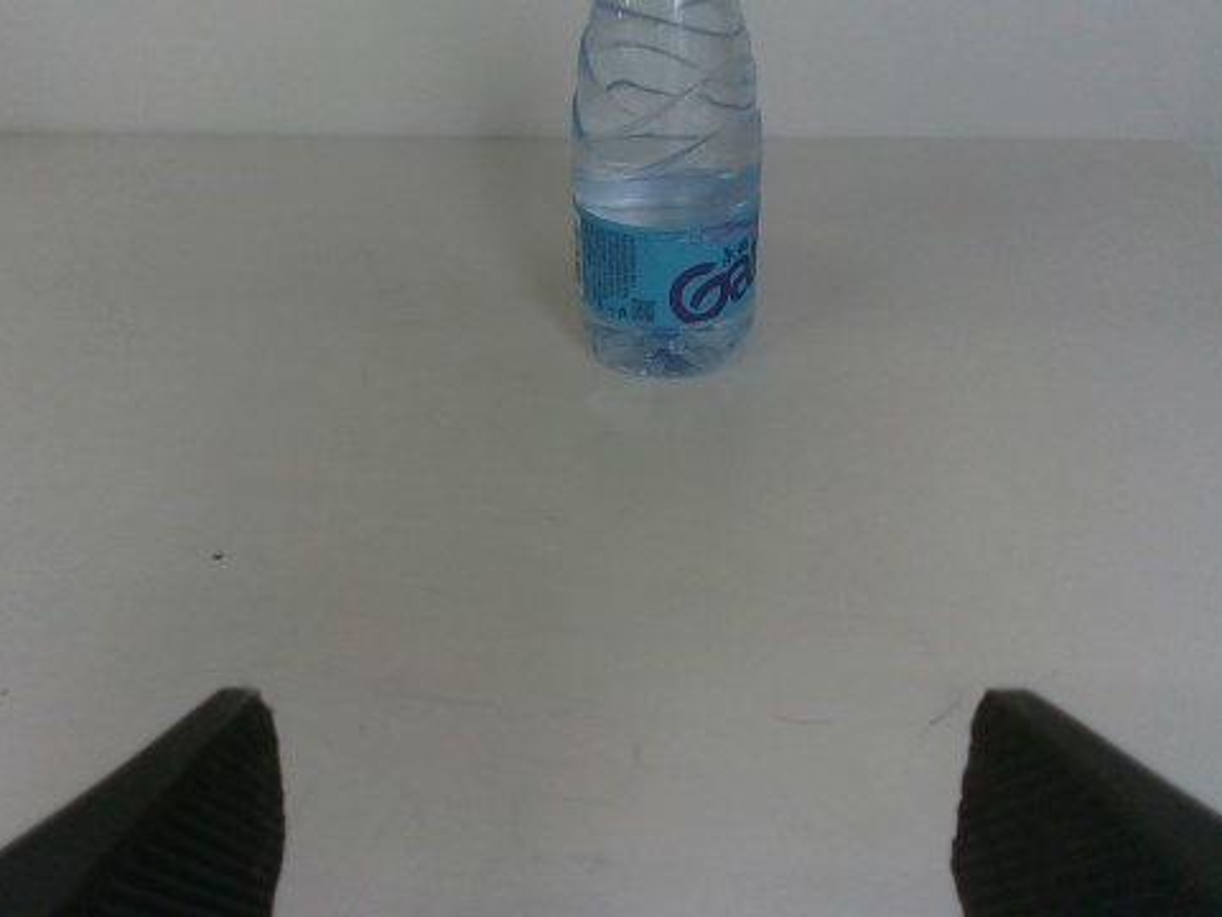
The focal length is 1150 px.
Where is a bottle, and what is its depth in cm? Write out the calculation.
Pixel: (668, 115)
Edge pixels: (574, 188), (757, 188)
Apparent size = 757 - 574 = 183 px
True size ≈ 6.4 cm
Depth = focal length · true size / apparent size = 1150 · 6.4 / 183 = 40.2 cm
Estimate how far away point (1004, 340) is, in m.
0.43
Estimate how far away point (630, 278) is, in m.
0.41
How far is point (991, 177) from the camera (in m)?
0.56
